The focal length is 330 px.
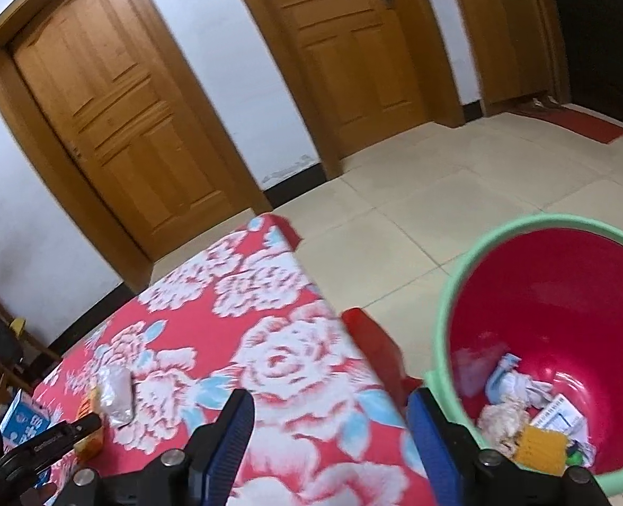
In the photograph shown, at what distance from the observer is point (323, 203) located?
1.64 meters

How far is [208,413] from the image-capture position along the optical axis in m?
0.23

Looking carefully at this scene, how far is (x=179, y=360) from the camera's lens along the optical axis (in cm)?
29.2

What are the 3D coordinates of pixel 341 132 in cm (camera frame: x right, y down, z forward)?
(17.7, -75.8, 191.9)

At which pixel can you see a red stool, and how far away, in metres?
(376, 336), 0.363 metres

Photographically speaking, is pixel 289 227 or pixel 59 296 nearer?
pixel 289 227

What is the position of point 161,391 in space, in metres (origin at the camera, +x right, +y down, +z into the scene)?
(-0.148, 0.127, 0.269)

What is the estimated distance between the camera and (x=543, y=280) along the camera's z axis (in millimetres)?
282

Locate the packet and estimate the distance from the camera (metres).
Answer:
(90, 445), 0.230 metres

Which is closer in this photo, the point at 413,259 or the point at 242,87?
the point at 413,259

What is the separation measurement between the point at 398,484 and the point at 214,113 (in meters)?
1.66

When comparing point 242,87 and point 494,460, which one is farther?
point 242,87

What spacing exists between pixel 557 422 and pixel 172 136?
197.2 cm

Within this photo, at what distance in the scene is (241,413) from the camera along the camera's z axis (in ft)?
0.31

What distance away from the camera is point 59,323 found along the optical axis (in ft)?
5.62

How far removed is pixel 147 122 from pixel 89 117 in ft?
1.28

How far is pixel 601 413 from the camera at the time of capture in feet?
0.82

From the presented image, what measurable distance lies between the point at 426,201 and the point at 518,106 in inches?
53.97

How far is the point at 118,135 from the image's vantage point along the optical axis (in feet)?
5.16
